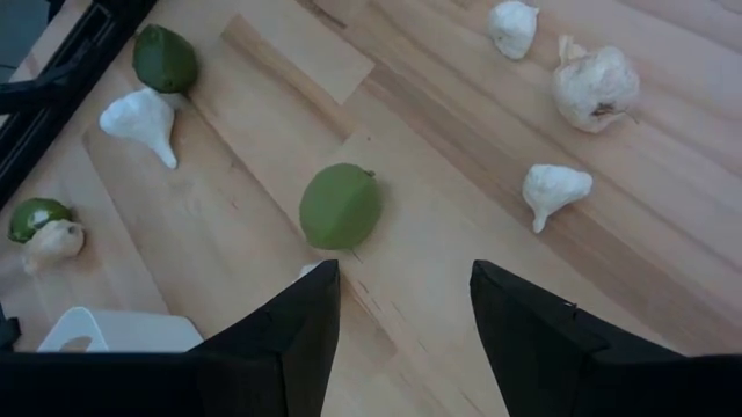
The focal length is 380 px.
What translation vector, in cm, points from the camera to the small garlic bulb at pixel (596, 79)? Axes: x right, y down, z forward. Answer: (11.2, -6.7, 18.9)
